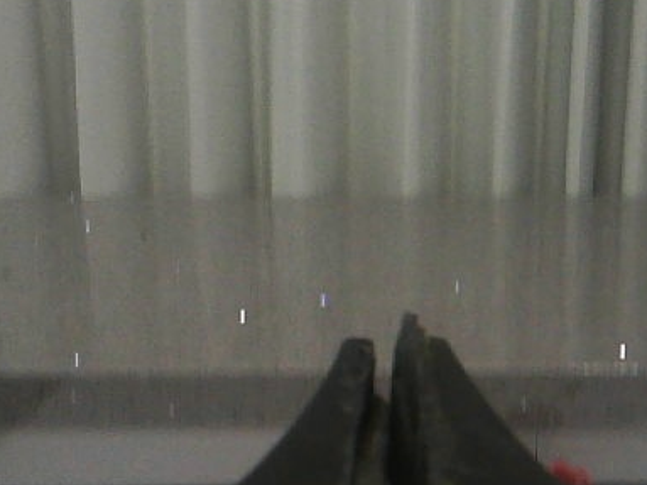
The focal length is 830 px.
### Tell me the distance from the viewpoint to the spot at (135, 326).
67.6 cm

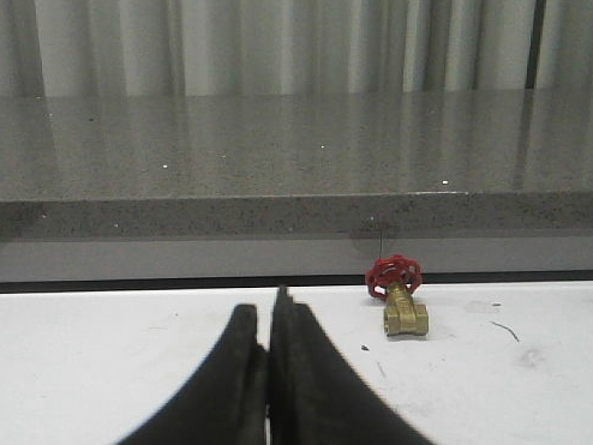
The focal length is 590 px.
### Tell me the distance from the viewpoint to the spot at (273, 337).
12.2 cm

